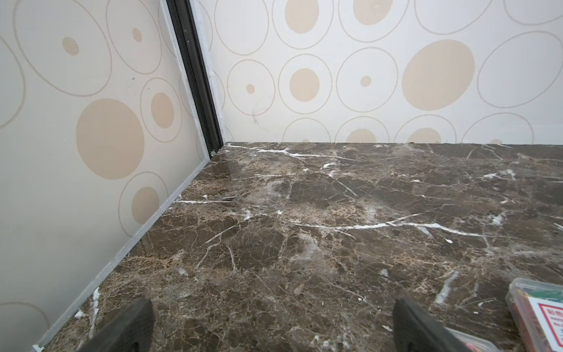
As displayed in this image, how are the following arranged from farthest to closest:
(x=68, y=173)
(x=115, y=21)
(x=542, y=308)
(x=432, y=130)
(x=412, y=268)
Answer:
(x=432, y=130)
(x=115, y=21)
(x=68, y=173)
(x=412, y=268)
(x=542, y=308)

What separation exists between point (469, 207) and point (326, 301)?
21.2 centimetres

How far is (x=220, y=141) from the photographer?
562mm

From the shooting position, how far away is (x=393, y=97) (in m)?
0.445

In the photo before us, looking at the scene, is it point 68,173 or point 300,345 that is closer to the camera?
point 300,345

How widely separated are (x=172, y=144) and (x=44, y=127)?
20.7 centimetres

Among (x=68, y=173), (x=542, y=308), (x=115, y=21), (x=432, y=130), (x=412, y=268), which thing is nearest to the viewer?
(x=542, y=308)

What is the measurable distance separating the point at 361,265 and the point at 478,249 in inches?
4.67

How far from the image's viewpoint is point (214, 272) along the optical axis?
0.253 metres

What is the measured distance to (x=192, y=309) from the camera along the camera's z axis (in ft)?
0.728

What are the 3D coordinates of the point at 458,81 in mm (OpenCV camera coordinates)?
(296, -148, 413)

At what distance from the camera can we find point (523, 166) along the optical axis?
0.351 metres

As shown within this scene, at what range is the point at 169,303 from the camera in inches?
9.03

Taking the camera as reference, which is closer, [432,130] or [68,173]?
[68,173]

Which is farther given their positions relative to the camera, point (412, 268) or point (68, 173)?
point (68, 173)

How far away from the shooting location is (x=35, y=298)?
250mm

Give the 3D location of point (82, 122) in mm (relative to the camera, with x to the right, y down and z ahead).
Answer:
(-250, -63, 291)

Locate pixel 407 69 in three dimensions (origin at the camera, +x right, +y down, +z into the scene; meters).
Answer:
(0.215, -0.172, 0.420)

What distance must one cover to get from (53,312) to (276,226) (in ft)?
0.900

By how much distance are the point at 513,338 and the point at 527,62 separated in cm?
39.6

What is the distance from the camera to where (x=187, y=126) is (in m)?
0.496

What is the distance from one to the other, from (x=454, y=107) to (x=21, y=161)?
2.004 feet

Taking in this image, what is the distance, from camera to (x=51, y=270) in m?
0.264
